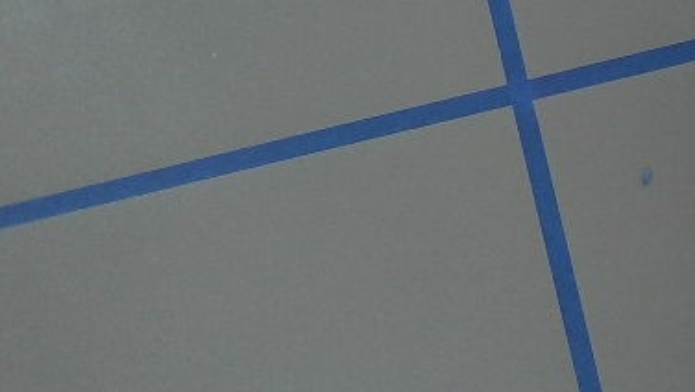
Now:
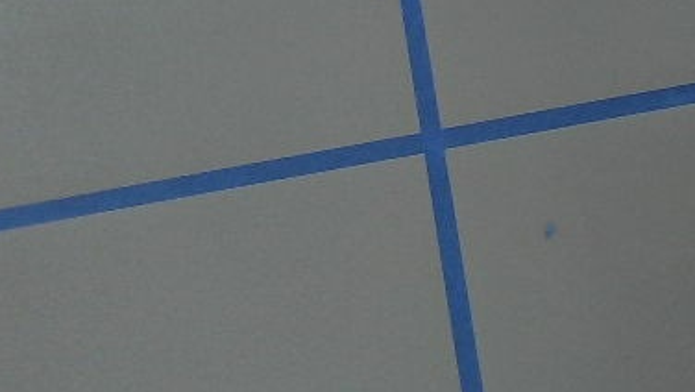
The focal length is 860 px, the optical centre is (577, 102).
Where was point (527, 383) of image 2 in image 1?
[633, 334]
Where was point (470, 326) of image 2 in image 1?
[571, 279]
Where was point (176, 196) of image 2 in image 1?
[267, 163]
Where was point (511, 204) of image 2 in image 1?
[604, 152]
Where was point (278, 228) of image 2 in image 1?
[370, 189]
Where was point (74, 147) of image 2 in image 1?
[162, 118]
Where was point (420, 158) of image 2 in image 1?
[508, 110]
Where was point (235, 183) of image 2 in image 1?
[325, 147]
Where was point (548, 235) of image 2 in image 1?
[645, 183]
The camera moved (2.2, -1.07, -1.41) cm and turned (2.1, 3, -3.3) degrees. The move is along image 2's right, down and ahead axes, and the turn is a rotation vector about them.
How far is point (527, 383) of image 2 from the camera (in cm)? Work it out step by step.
In image 1: (633, 334)
Lens distortion: small
With the camera's turn undone = (633, 334) rotated by (-2.1, -3, 3.3) degrees = (574, 369)
Disparity in x = 574 - 527 = 47 px
Pixels from centre = 574 - 577 = -3 px
Depth = (focal length · move right - pixels from centre · move ahead) / disparity = (860 · 2.2 - (-3) · (-1.41)) / 47 = (1892 - 4.23) / 47 = 1887.77 / 47 = 40.2 cm
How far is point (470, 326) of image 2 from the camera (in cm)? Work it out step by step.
In image 1: (571, 279)
Lens distortion: small
With the camera's turn undone = (571, 279) rotated by (-2.1, -3, 3.3) degrees = (514, 311)
Disparity in x = 514 - 470 = 44 px
Pixels from centre = 514 - 577 = -63 px
Depth = (focal length · move right - pixels from centre · move ahead) / disparity = (860 · 2.2 - (-63) · (-1.41)) / 44 = (1892 - 88.83) / 44 = 1803.17 / 44 = 41.0 cm
